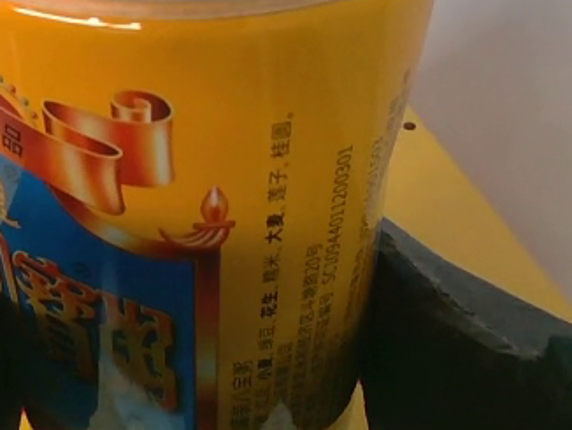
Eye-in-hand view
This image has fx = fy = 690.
Input: the depth at pixel [330, 100] in centimetres? Answer in JSON.
Output: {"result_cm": 7.2}
Input: Determine the additional camera distance of pixel [553, 72] over pixel [432, 269]. I need it in centimetres. Answer in JSON.
Output: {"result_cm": 24.6}
Input: How much distance separates the camera from pixel [164, 218] in centimetres? Answer in JSON.
Output: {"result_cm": 7.4}
Input: depth from camera for pixel [221, 422]
I need it in centimetres. Answer in JSON.
Output: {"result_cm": 9.9}
Input: Need depth of pixel [132, 248] from the camera. I need it in centimetres. Answer in JSON.
Output: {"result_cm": 7.7}
Input: Is pixel [497, 346] less than 5.5 cm away from where the picture was taken? Answer in JSON.
Output: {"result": false}
Input: Can you measure pixel [432, 269] to pixel [221, 422] in centimetres? Answer in JSON.
Output: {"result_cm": 3.9}
